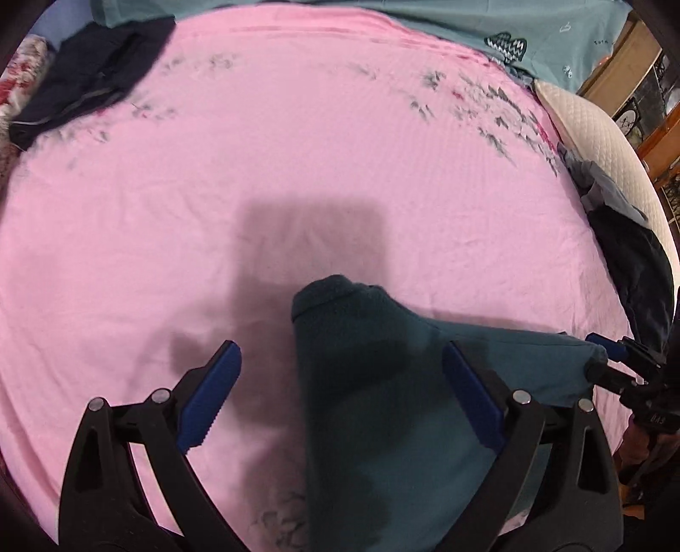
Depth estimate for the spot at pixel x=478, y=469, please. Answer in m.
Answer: Depth: 0.114 m.
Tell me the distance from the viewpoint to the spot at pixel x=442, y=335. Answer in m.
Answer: Roughly 0.140 m from the viewpoint.
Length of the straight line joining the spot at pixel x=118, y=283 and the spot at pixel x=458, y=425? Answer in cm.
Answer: I'd say 22.7 cm.
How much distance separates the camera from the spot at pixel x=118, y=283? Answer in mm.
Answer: 128 mm or so.
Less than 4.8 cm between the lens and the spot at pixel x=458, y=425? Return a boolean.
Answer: false
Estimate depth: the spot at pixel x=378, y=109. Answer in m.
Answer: Depth: 0.226 m.
